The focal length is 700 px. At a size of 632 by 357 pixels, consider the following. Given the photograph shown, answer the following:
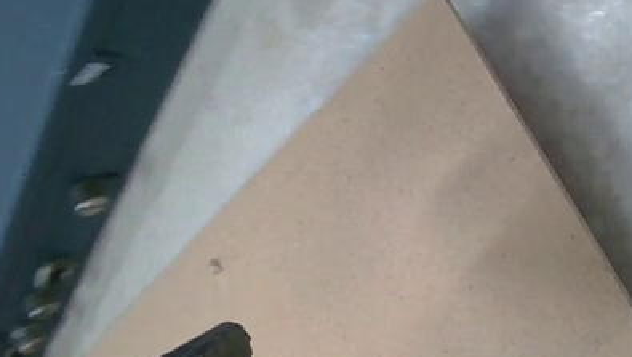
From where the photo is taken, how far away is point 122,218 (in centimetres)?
29.7

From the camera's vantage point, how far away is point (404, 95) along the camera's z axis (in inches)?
7.41

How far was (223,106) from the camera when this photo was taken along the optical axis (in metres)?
0.25

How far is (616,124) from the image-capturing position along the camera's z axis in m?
0.15

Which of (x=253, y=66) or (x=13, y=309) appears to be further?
(x=13, y=309)

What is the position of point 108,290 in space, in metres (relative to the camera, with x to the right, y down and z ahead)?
(-0.086, 0.048, 0.314)

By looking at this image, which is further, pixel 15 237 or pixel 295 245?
pixel 15 237

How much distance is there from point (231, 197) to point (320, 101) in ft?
0.18

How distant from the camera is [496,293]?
17.4cm

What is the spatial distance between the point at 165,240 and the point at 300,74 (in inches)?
3.81

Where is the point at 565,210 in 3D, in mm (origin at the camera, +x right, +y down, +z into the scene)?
(59, 7, 159)

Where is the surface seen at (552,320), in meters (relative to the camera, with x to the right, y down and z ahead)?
(0.059, 0.035, 0.164)

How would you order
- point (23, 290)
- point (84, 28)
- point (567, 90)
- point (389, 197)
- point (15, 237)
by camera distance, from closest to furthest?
point (567, 90) < point (389, 197) < point (84, 28) < point (15, 237) < point (23, 290)

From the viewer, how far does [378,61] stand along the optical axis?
194mm

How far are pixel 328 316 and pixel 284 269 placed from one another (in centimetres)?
2.2

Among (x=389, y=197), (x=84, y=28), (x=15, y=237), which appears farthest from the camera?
(x=15, y=237)

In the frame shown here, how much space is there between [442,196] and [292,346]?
80 mm

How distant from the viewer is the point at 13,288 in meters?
0.30

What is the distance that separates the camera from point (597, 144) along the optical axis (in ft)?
0.52

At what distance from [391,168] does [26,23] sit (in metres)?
0.12

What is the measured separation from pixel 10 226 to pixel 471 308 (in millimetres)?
171

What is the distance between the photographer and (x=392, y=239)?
19.6 cm
